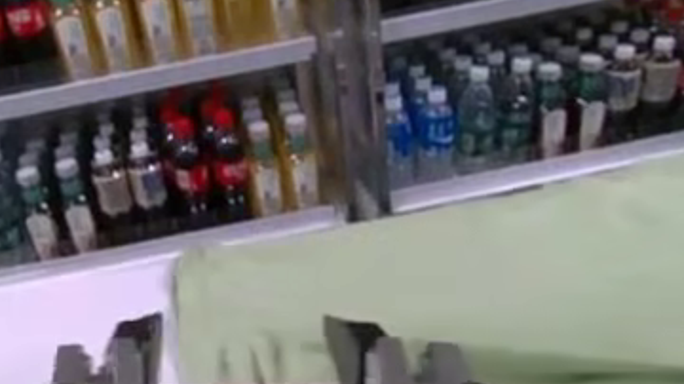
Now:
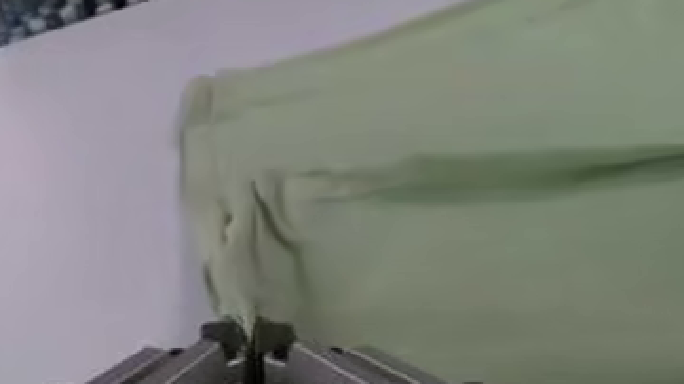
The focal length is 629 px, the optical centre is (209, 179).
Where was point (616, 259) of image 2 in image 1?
out of view
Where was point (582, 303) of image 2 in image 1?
out of view
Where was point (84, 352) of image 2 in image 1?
out of view
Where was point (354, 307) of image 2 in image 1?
out of view
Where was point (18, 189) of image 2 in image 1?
out of view
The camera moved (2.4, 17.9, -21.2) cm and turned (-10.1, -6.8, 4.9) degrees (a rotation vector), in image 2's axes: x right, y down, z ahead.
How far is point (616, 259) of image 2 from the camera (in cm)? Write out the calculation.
Match in image 1: out of view, so can't triangulate
Depth ≈ 25.4 cm
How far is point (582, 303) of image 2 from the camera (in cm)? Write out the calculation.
Match in image 1: out of view, so can't triangulate
Depth ≈ 24.8 cm
